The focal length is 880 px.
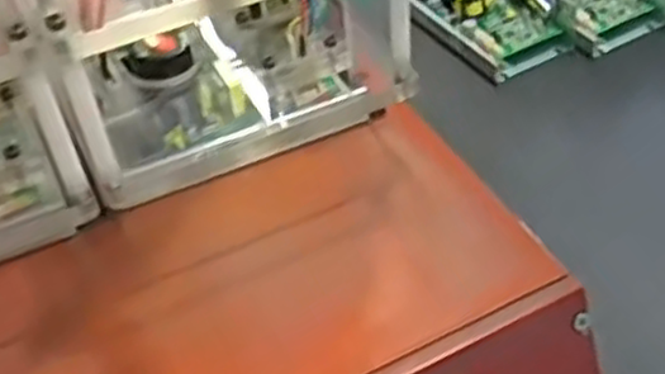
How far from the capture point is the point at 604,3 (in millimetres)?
641

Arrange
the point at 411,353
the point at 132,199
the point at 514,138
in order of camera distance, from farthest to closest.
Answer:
the point at 514,138, the point at 132,199, the point at 411,353

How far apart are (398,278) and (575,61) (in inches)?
12.28

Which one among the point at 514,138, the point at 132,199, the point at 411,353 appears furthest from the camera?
the point at 514,138

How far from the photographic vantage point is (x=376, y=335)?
1.178 ft

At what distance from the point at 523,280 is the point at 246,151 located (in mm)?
148

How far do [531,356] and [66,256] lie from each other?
21.1 cm

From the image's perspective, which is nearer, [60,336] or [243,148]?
[60,336]

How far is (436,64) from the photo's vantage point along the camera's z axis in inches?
25.12

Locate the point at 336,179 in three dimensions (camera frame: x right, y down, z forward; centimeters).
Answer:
(0.2, -0.4, 42.2)

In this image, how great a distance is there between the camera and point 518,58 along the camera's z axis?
614mm

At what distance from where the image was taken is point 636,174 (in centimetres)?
56.0

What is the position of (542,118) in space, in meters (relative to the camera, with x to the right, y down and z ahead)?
(0.147, -0.048, 0.603)

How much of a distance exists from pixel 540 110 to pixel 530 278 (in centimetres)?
25.8

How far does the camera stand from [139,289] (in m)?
0.384

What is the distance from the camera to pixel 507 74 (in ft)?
1.986

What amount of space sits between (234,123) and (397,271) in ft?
0.376

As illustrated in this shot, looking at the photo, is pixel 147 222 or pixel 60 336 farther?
pixel 147 222

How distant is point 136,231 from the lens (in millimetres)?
413

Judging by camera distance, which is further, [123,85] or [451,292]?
[123,85]

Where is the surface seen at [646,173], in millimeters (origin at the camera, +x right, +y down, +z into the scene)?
(204, -9, 558)

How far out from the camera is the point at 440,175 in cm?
42.2

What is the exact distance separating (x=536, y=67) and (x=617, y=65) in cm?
5.8
